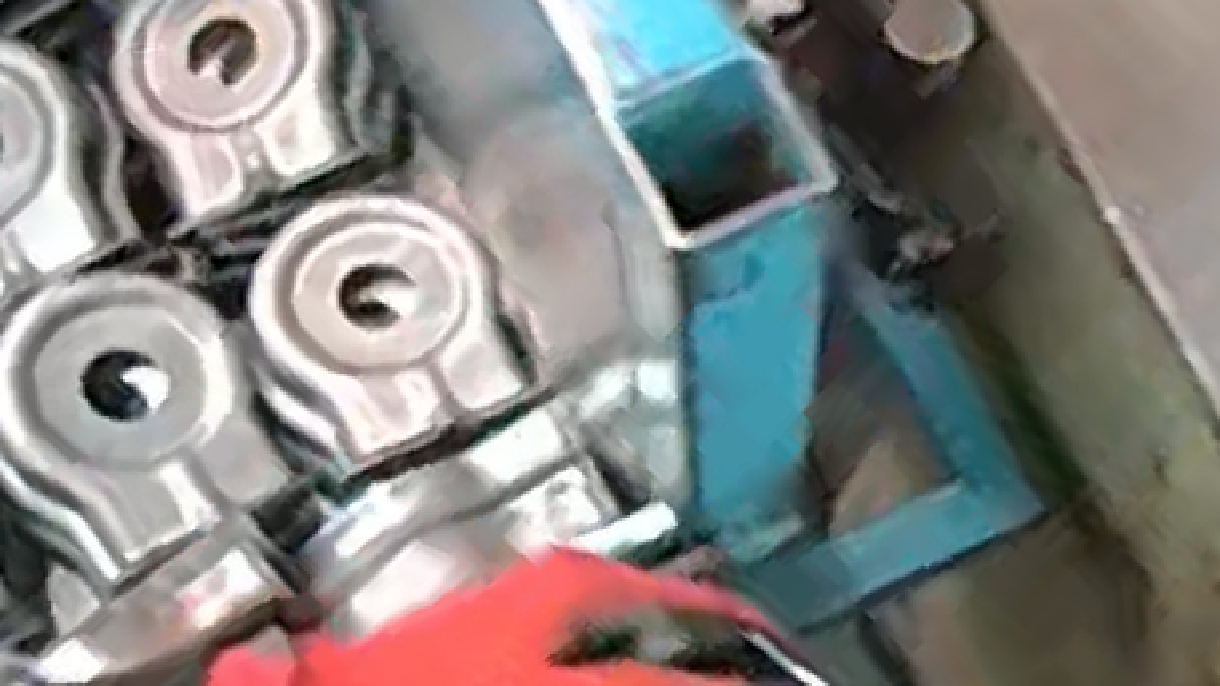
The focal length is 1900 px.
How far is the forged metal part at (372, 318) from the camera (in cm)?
77.0
